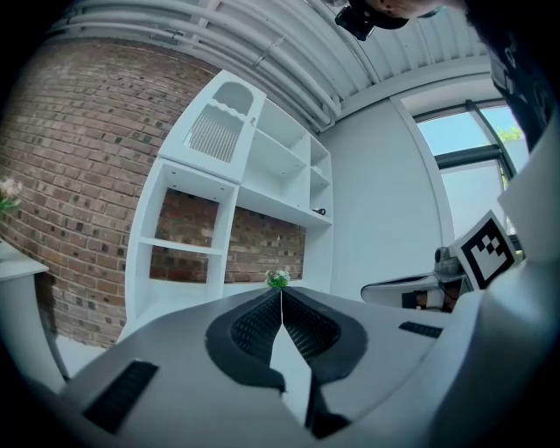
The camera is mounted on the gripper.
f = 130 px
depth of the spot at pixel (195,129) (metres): 0.366
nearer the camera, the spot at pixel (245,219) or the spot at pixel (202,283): spot at pixel (202,283)
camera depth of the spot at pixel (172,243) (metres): 0.311
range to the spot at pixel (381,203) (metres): 0.906
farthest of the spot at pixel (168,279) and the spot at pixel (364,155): spot at pixel (364,155)
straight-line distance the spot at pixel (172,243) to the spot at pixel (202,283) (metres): 0.323
